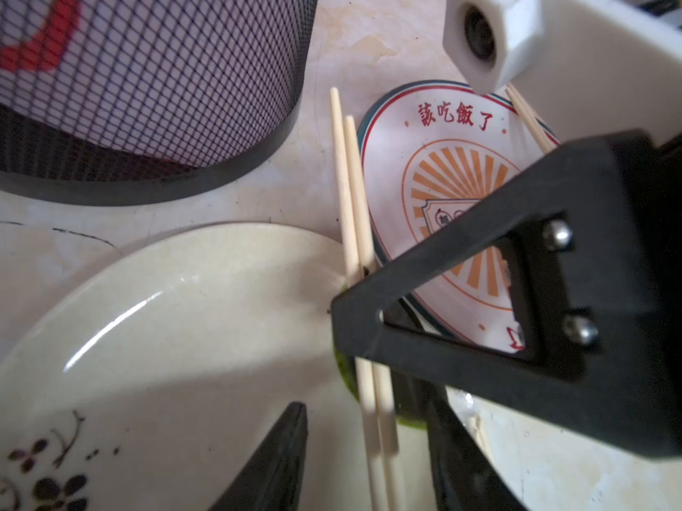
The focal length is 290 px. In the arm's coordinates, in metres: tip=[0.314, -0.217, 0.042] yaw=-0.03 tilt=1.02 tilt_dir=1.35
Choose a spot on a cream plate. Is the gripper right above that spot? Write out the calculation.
Cream plate: pixel (164, 319)
Where the gripper would land: (366, 415)
Offset right in the picture ~ -0.075 m
Offset up in the picture ~ 0.032 m
Picture right, in the arm's axes = (cos(yaw), sin(yaw)) = (cos(-0.03), sin(-0.03)) = (1.000, -0.030)
Picture up, in the arm's axes = (-sin(yaw), cos(yaw)) = (0.030, 1.000)
Move = offset right * picture right + offset up * picture up = -0.075 * (1.000, -0.030) + 0.032 * (0.030, 1.000) = (-0.074, 0.034) m
Goal = tip + move = (0.314, -0.217) + (-0.074, 0.034) = (0.240, -0.183) m
Length of the move = sqrt((-0.074)**2 + 0.034**2) = 0.081 m
Lined up (within 0.02 m)? 0.081 >= 0.02, so no
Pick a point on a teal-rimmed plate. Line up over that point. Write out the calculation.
Teal-rimmed plate: pixel (452, 176)
Where the gripper would land: (366, 415)
Offset right in the picture ~ 0.071 m
Offset up in the picture ~ 0.140 m
Picture right, in the arm's axes = (cos(yaw), sin(yaw)) = (cos(-0.03), sin(-0.03)) = (1.000, -0.030)
Picture up, in the arm's axes = (-sin(yaw), cos(yaw)) = (0.030, 1.000)
Move = offset right * picture right + offset up * picture up = 0.071 * (1.000, -0.030) + 0.140 * (0.030, 1.000) = (0.075, 0.138) m
Goal = tip + move = (0.314, -0.217) + (0.075, 0.138) = (0.389, -0.079) m
Length of the move = sqrt(0.075**2 + 0.138**2) = 0.157 m
Lined up before the move (within 0.02 m)? 0.157 >= 0.02, so no
